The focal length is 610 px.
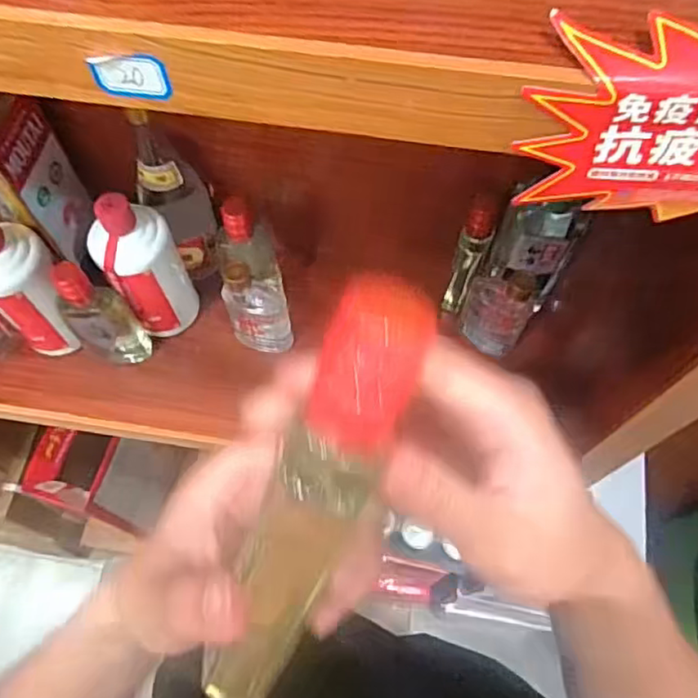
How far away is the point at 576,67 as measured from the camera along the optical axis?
19.0cm

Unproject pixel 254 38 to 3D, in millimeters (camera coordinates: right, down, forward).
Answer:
(-30, -100, 195)

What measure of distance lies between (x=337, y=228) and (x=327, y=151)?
90mm

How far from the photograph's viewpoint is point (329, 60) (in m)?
0.19

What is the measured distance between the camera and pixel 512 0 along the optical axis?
204 millimetres

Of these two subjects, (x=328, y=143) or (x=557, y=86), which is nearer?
(x=557, y=86)

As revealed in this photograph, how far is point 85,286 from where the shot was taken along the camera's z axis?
56.1 cm

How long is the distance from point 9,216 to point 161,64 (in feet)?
1.51

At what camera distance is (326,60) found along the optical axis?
0.19m

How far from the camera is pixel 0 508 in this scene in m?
1.16

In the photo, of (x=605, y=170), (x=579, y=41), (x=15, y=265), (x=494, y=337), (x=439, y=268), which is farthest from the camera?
(x=439, y=268)

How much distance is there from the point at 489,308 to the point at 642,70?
1.527 ft

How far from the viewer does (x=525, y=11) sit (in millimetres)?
201

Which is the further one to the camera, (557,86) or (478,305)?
(478,305)

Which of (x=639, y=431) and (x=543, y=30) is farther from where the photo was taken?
(x=639, y=431)

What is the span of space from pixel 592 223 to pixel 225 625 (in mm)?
503

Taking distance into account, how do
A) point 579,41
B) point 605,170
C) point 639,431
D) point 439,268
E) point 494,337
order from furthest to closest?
point 439,268 > point 494,337 > point 639,431 > point 605,170 > point 579,41

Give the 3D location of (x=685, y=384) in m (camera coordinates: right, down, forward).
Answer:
(0.194, 0.021, 0.350)

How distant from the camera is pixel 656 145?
0.668 ft

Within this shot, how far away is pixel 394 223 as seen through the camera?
73.4 cm

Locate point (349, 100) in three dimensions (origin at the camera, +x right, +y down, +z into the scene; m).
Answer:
(0.000, -0.084, 0.204)

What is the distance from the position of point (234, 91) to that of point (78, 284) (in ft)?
1.32

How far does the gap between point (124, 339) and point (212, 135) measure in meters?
0.24
